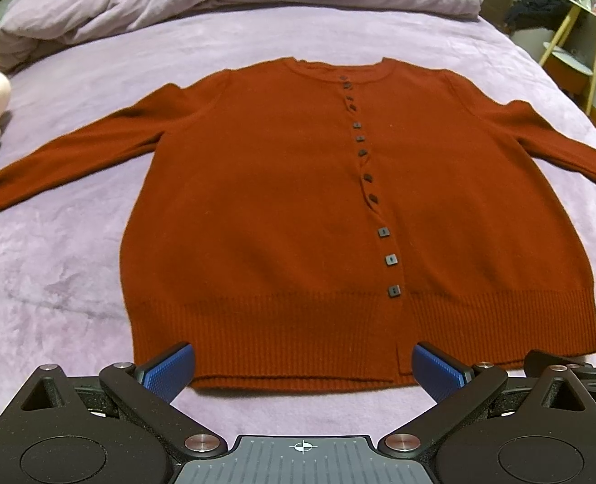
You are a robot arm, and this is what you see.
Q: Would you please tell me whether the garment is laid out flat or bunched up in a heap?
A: It is laid out flat with its sleeves spread to the sides.
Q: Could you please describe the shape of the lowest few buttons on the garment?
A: The lowest buttons look square.
Q: the spot at (x=101, y=190) vs the cardigan at (x=264, y=216), which is further away
A: the spot at (x=101, y=190)
Q: camera to the bed at (x=51, y=271) distance pls
Answer in metres. Roughly is fine.
A: 0.28 meters
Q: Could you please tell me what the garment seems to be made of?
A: It seems to be made of a knitted yarn fabric.
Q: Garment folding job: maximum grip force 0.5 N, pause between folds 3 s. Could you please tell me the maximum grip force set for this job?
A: 0.5 N
